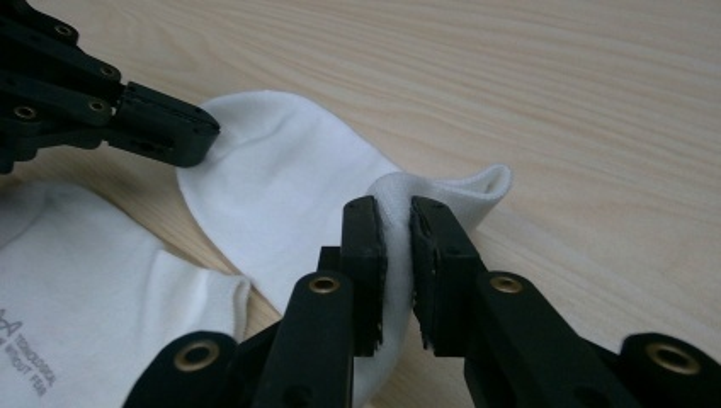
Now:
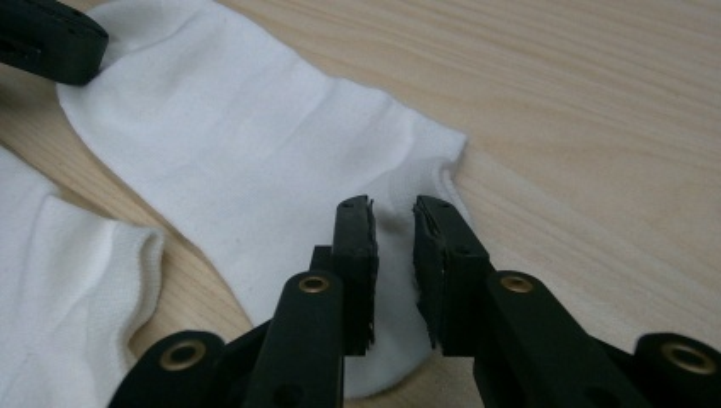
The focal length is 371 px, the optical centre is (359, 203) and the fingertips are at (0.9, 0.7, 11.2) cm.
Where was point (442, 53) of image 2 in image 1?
[471, 122]
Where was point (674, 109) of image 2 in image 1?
[679, 169]
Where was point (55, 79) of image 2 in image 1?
[175, 164]
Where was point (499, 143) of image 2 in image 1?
[523, 202]
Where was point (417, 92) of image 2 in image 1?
[451, 157]
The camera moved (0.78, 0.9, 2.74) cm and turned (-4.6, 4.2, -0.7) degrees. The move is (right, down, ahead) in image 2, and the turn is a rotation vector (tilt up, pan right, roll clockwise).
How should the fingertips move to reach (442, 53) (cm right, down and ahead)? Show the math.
Same point in image 1: (471, 122)
Lens distortion: small
With the camera's turn undone = (471, 122) rotated by (4.6, -4.2, 0.7) degrees = (445, 93)
Parallax in y = 93 − 53 = 40 px
Pixels from centre = 93 − 203 = -110 px
Depth = (focal length × move down − pixels from centre × move ahead) ÷ parallax = (371 × 0.9 − (-110) × 2.74) ÷ 40 = (333.9 − (-301.4)) ÷ 40 = 635.3 ÷ 40 = 15.9 cm
Right of the camera = (x − centre x) × depth ÷ focal length = (442 − 359) × 15.9 ÷ 371 = 3.6 cm
Down from the camera = (y − centre y) × depth ÷ focal length = (53 − 203) × 15.9 ÷ 371 = -6.4 cm
Offset = (right, down, depth) − fingertips = (3.6, -6.4, 15.9) − (0.9, 0.7, 11.2) = (2.7, -7.1, 4.7) cm
Between the fingers? no
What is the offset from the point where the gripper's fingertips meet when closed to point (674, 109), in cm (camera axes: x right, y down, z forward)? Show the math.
Same point in image 1: (679, 169)
Lens distortion: small
With the camera's turn undone = (679, 169) rotated by (4.6, -4.2, 0.7) degrees = (638, 145)
Parallax in x = 638 − 674 = -36 px
Pixels from centre = 638 − 359 = 279 px
Depth = (focal length × move right − pixels from centre × move ahead) ÷ parallax = (371 × 0.78 − 279 × 2.74) ÷ (-36) = (289.38 − 764.46) ÷ (-36) = -475.08 ÷ (-36) = 13.2 cm
Right of the camera = (x − centre x) × depth ÷ focal length = (674 − 359) × 13.2 ÷ 371 = 11.2 cm
Down from the camera = (y − centre y) × depth ÷ focal length = (109 − 203) × 13.2 ÷ 371 = -3.3 cm
Offset = (right, down, depth) − fingertips = (11.2, -3.3, 13.2) − (0.9, 0.7, 11.2) = (10.3, -4.0, 2.0) cm
Between the fingers? no
